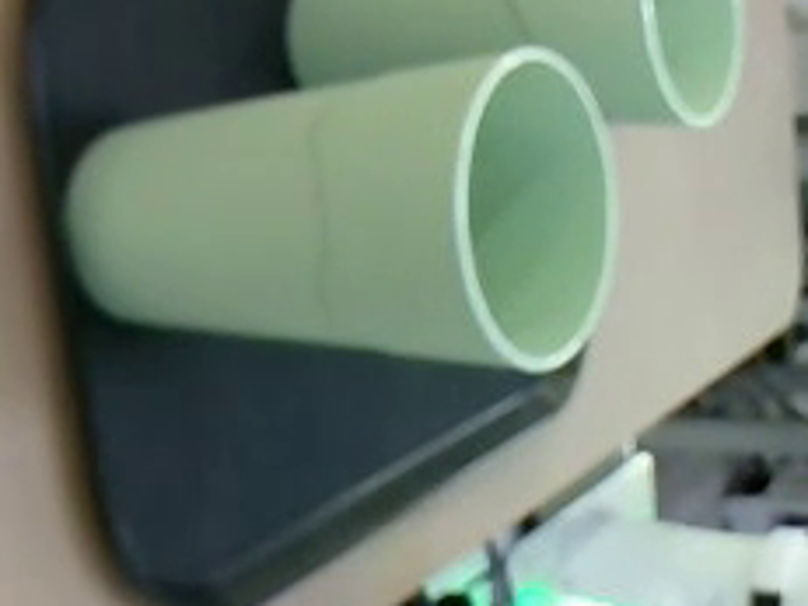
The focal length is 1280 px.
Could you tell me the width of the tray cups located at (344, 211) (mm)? 71
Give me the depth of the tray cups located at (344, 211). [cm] 32.0
